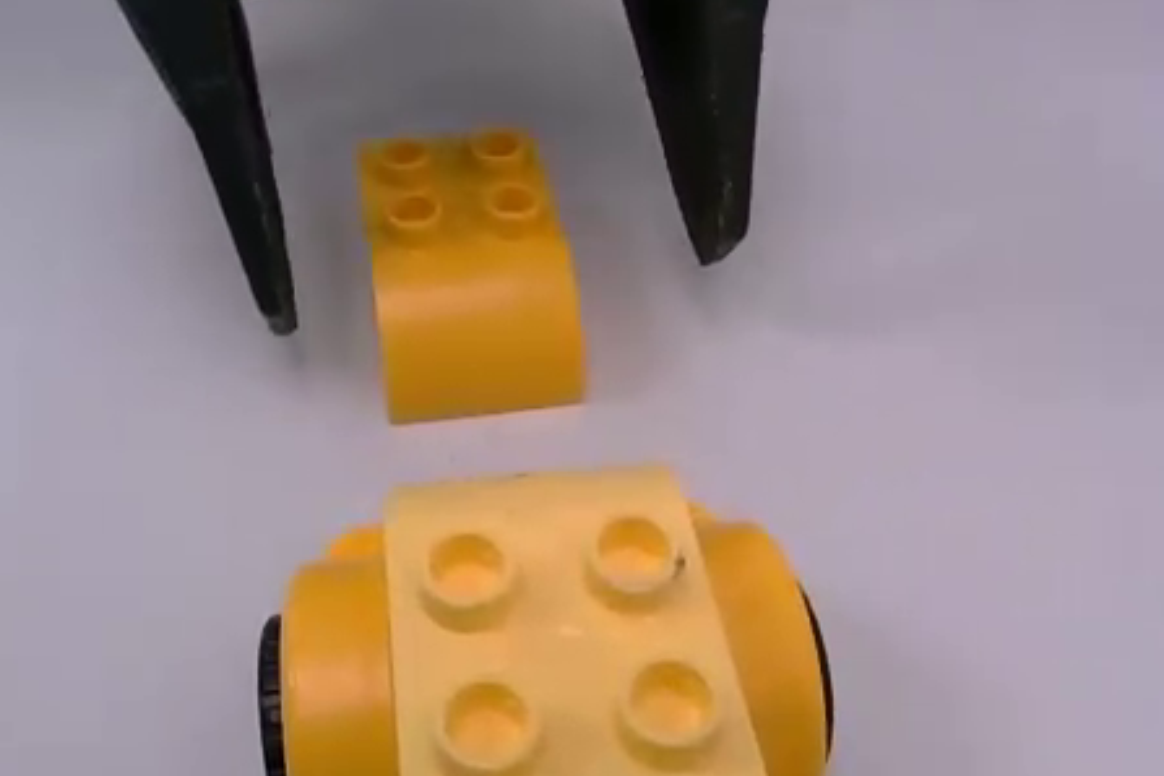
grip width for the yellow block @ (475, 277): 3.2 centimetres
